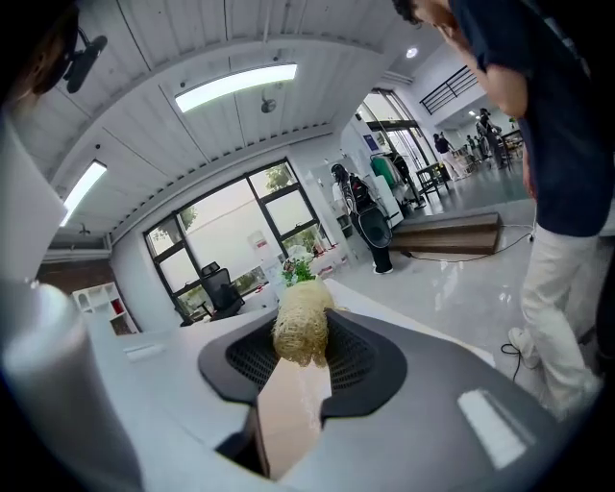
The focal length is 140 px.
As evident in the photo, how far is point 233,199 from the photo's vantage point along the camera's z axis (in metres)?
2.629

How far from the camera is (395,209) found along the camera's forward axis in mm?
2407

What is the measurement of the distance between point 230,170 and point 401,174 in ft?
11.133

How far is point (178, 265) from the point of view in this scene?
2.270 metres

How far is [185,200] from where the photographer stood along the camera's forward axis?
2.241 metres

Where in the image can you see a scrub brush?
(300, 325)

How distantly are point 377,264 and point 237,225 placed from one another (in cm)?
245.9

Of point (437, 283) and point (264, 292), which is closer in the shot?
point (437, 283)

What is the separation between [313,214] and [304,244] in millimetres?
635

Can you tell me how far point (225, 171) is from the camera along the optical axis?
7.585ft

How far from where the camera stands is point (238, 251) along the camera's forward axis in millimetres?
2603

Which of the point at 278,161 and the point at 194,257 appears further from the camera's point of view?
the point at 278,161

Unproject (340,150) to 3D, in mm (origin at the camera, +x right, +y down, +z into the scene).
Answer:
(669, -1695, 2490)

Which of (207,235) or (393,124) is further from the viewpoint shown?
(393,124)

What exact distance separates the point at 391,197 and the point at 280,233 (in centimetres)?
222.8

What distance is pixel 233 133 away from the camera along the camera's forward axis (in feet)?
5.931

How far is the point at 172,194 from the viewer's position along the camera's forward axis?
196.0 centimetres

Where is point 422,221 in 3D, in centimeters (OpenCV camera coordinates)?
(195.9, -29.4, 204.9)
